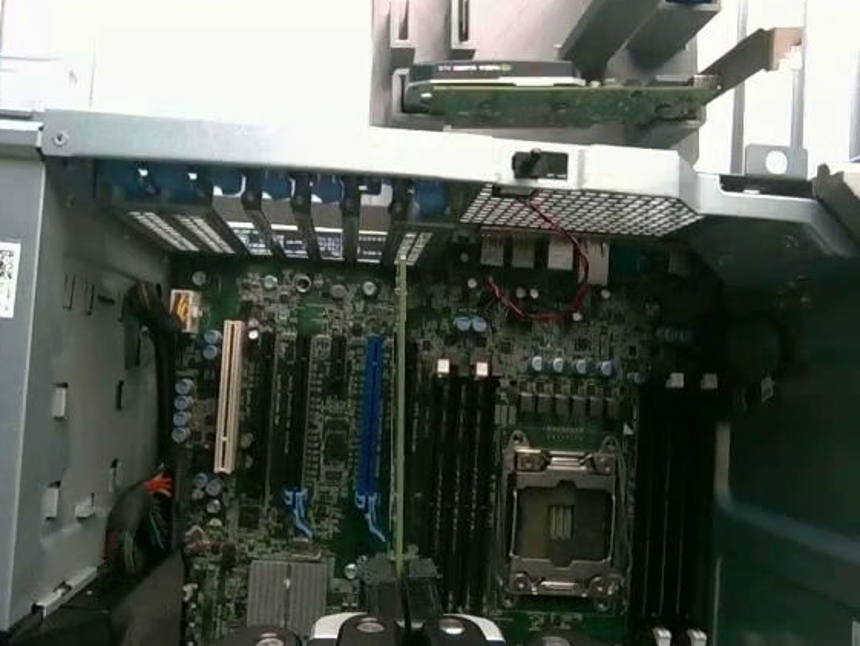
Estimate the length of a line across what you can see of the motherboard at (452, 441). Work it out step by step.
Physical size ≈ 27.1 cm
Edge pixels: (175, 445), (637, 439)
Apparent size = √((637 - 175)² + (445 - 439)²) = 462 px
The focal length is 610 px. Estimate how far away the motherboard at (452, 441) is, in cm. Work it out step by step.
Depth = focal length · physical size / apparent size = 610 · 27.1 / 462 = 35.8 cm
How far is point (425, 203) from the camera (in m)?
0.244
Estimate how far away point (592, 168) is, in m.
0.210
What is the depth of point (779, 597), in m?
0.299
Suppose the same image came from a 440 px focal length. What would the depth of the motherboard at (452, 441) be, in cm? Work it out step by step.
Depth = focal length · physical size / apparent size = 440 · 27.1 / 462 = 25.8 cm
